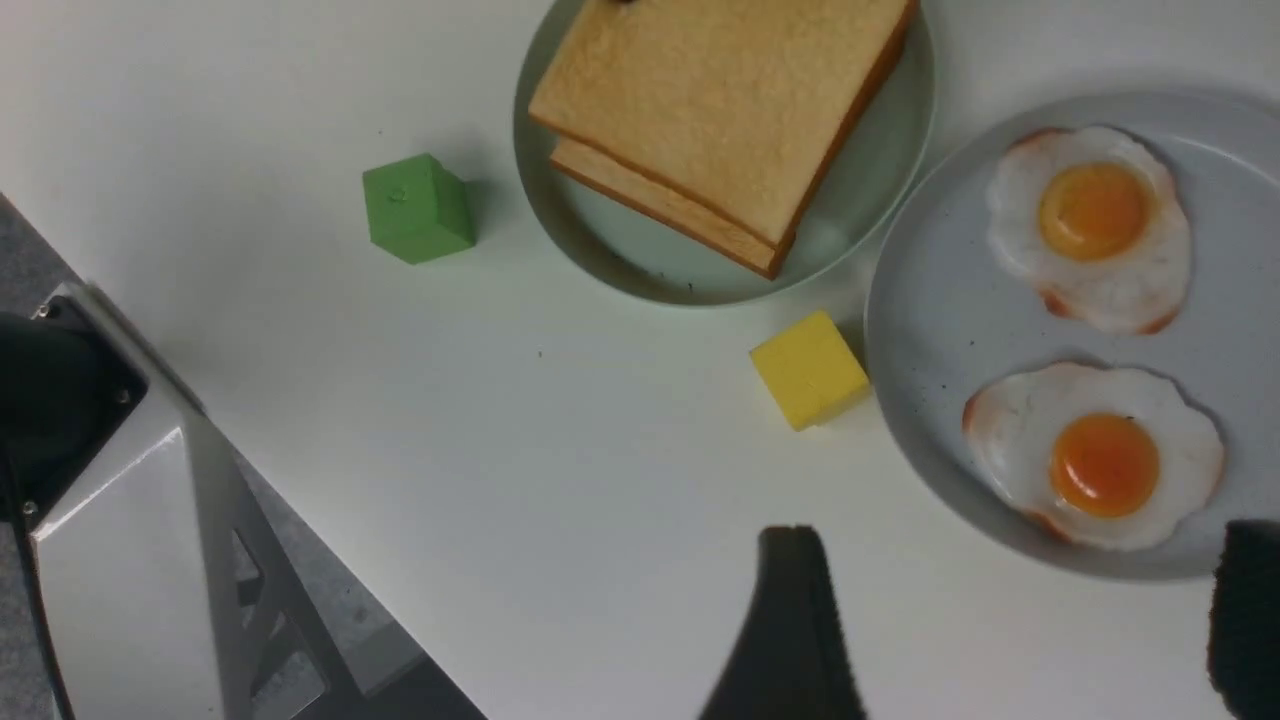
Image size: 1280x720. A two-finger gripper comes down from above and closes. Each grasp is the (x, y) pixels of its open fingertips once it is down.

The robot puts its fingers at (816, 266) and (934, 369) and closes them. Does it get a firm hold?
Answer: No

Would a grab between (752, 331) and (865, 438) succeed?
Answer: Yes

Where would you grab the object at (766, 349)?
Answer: [[770, 295], [871, 459]]

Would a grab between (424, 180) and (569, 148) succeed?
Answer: No

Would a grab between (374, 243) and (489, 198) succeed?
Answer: Yes

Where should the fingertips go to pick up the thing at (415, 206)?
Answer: [[364, 228], [495, 188]]

